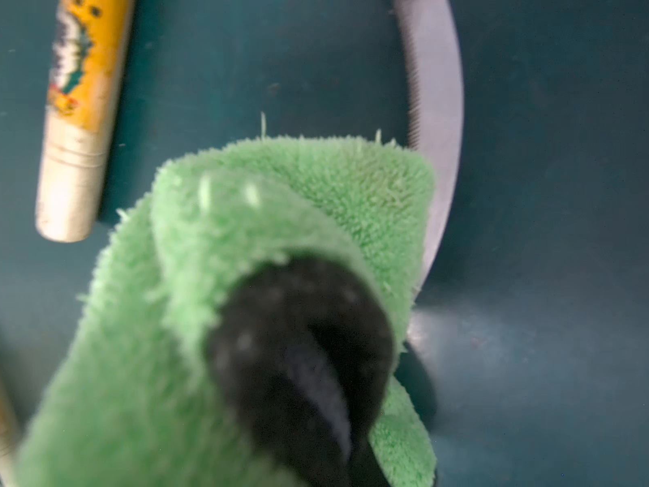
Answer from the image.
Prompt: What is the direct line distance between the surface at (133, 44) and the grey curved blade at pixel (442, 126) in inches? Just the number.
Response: 5.6

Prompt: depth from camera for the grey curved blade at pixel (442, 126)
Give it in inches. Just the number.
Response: 3.8

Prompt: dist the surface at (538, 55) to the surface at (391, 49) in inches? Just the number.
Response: 1.7

